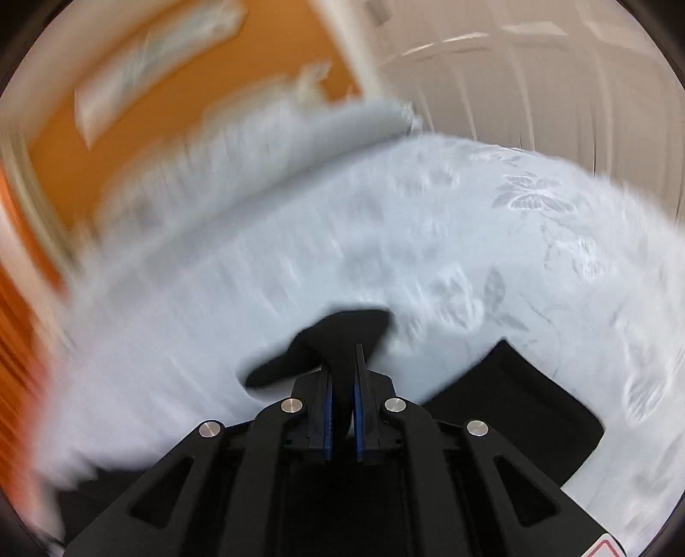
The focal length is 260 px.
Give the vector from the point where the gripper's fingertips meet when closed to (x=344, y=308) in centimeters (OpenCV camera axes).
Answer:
(0.0, -1.4, 16.3)

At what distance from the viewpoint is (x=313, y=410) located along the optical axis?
0.081 metres

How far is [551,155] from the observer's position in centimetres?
80.3

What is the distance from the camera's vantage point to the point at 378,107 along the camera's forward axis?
0.671m

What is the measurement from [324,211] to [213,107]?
166.1 cm

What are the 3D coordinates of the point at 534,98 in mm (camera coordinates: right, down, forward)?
(815, -811, 685)

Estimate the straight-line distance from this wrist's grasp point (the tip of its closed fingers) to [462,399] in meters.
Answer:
0.092

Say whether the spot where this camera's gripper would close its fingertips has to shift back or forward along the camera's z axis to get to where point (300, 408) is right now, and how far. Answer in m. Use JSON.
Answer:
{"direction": "back", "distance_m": 0.051}

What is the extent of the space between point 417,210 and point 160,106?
2.040 metres

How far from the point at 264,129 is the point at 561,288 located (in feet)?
4.377

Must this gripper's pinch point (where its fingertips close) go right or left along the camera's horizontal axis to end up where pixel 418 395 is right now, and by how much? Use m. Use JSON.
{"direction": "right", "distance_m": 0.057}

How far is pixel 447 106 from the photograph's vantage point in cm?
125.5

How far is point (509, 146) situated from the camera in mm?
1029

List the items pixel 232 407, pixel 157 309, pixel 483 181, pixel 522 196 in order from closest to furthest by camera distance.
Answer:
pixel 232 407
pixel 522 196
pixel 483 181
pixel 157 309

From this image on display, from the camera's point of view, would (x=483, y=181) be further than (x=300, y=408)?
Yes

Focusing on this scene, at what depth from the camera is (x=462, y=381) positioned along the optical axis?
0.168 meters

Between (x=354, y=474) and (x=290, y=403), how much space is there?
103 millimetres

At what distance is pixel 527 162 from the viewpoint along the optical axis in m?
0.379

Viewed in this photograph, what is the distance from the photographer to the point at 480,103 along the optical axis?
3.305 ft

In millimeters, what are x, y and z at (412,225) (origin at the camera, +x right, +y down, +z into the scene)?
(97, -90, 362)

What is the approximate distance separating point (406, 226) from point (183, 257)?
71.4cm

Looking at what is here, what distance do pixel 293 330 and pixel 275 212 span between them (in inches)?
17.37

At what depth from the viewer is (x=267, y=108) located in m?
1.359

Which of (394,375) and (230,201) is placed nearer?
(394,375)

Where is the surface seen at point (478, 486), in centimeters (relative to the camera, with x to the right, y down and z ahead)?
(3.3, 4.8, 4.5)

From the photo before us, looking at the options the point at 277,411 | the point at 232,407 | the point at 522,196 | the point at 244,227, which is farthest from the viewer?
the point at 244,227

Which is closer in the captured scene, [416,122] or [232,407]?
[232,407]
